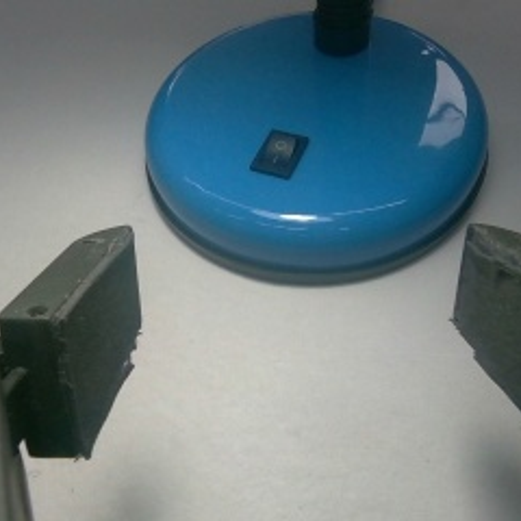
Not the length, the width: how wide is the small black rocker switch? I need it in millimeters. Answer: About 14 millimetres.
